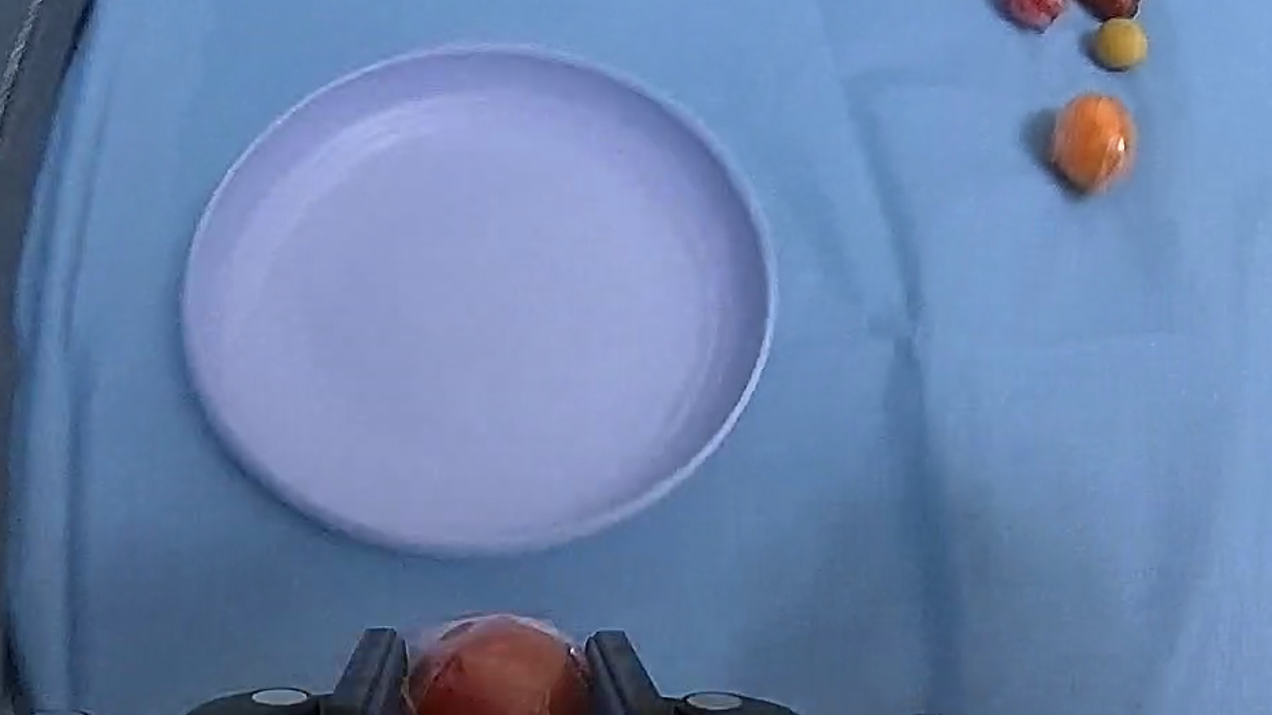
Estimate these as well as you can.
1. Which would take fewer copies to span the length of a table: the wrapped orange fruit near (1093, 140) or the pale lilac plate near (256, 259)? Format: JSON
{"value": "the pale lilac plate"}
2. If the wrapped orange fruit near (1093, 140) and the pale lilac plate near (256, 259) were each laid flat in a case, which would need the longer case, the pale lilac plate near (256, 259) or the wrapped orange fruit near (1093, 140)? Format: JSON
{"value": "the pale lilac plate"}
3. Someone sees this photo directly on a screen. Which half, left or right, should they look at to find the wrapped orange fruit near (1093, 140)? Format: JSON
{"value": "right"}
